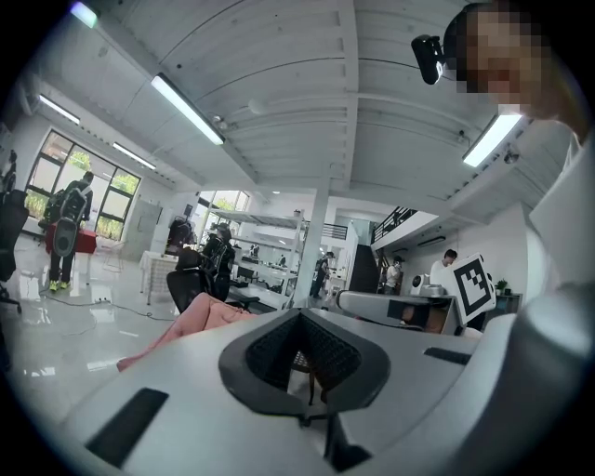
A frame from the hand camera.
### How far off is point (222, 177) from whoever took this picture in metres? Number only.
3.23

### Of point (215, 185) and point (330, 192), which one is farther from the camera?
point (215, 185)

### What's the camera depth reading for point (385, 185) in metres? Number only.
2.27

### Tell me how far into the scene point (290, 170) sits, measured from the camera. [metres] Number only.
2.56

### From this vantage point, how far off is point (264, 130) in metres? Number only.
1.67

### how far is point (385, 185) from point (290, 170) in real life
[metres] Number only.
1.82

